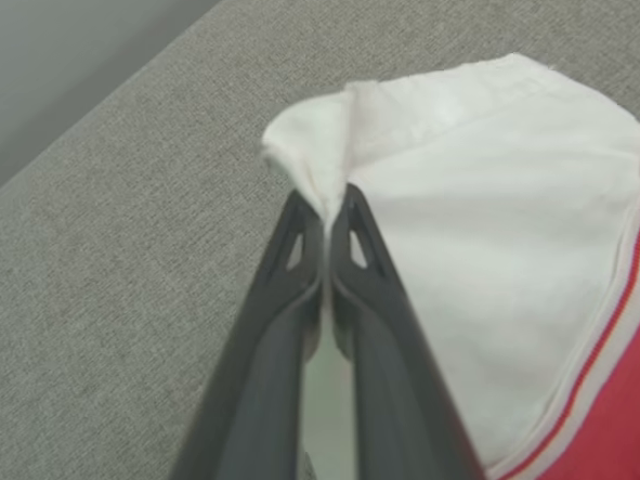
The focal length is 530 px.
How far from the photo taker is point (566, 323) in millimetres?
170

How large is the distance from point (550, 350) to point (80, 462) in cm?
17.1

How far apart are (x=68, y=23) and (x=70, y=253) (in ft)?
0.936

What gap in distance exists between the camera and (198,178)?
0.737 feet

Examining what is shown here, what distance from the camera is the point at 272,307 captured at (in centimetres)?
7.8

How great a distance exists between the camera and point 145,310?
21.3 cm

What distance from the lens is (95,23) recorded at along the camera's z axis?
432mm

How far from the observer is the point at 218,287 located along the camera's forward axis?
0.686 ft

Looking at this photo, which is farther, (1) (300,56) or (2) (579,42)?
(1) (300,56)

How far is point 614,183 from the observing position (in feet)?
0.567

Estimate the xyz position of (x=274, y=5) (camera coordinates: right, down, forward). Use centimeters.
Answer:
(-2.3, -11.8, 25.1)

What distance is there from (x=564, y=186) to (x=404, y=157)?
5.6 centimetres

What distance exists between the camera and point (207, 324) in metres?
0.206

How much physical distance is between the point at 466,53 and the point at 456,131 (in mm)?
76

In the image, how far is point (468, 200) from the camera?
0.503 feet

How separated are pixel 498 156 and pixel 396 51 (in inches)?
3.42

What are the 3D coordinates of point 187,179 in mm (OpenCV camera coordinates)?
(-57, -27, 226)

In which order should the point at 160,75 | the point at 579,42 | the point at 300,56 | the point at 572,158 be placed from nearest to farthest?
the point at 572,158
the point at 579,42
the point at 300,56
the point at 160,75

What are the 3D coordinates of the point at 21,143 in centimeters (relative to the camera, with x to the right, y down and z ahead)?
(-29.2, -9.4, 49.6)

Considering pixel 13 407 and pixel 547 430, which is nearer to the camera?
pixel 547 430

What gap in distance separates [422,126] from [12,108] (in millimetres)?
442

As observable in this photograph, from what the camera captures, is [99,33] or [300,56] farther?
[99,33]

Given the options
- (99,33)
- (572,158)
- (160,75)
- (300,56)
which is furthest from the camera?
(99,33)
